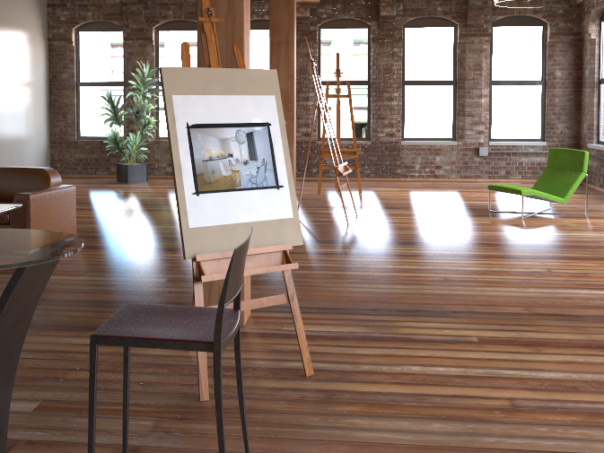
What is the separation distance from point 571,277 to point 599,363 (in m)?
2.16

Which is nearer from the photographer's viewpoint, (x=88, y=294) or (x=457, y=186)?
(x=88, y=294)

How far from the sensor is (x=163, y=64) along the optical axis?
14114 millimetres

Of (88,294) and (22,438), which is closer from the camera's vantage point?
(22,438)

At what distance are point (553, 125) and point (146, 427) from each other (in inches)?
459

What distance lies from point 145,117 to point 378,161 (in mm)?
4117

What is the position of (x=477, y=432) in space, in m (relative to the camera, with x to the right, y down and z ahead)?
(0.73, 0.86, 3.50)

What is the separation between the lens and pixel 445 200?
11271 millimetres

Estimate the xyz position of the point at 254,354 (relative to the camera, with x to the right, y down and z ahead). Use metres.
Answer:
(-0.26, 0.70, 4.46)

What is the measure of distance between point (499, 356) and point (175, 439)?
1975 millimetres

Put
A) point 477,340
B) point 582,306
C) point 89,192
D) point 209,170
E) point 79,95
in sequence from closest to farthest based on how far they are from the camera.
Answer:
point 209,170 → point 477,340 → point 582,306 → point 89,192 → point 79,95

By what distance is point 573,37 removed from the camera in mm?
13461

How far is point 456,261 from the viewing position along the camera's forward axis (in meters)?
7.06

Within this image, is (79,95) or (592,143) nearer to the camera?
(592,143)

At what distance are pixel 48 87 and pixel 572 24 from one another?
923cm

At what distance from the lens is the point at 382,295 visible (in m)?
5.82

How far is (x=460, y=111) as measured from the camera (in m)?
13.8

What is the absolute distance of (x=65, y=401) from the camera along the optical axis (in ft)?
12.3

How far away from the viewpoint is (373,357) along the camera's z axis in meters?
4.45

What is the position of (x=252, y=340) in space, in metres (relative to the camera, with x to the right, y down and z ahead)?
(-0.29, 0.66, 4.72)

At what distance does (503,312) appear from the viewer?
5.41 m

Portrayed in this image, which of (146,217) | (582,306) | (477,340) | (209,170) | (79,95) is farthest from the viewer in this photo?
(79,95)

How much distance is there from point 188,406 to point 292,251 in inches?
149
